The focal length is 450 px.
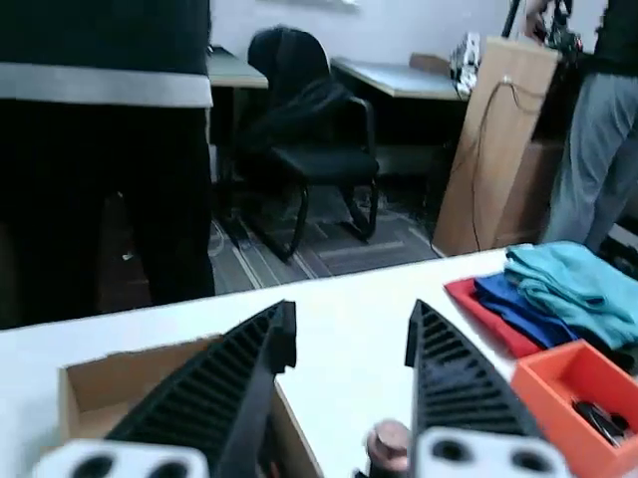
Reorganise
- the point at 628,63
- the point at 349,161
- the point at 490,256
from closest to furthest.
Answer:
the point at 490,256, the point at 628,63, the point at 349,161

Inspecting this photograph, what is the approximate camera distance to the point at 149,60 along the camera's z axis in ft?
2.444

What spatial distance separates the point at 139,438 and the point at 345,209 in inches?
86.97

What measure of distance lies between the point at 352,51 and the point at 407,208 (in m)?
0.843

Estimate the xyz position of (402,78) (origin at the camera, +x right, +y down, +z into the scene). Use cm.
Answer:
(36.1, -70.1, 197.7)

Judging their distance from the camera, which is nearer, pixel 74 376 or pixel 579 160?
pixel 74 376

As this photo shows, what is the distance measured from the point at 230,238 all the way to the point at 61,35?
4.090 ft

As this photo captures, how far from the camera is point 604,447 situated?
14.33 inches

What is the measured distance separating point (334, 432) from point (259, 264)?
1.386 metres

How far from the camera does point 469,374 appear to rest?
0.093m

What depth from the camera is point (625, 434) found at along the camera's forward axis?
16.61 inches

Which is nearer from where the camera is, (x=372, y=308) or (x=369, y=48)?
(x=372, y=308)

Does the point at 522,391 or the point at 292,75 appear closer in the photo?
the point at 522,391

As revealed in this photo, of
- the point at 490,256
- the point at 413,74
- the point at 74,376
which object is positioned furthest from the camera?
the point at 413,74

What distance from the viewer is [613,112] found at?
55.02 inches

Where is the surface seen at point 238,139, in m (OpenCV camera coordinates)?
(-0.337, -0.408, 1.871)

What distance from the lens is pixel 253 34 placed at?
1956 millimetres

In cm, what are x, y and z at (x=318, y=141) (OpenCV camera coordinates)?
(-0.6, -41.9, 195.9)

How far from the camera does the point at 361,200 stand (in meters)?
2.337

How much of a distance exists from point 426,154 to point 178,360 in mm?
2378

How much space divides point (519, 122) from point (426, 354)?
178.5 centimetres

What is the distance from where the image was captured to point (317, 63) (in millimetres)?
1980

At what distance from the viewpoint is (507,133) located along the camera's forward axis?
173.1cm
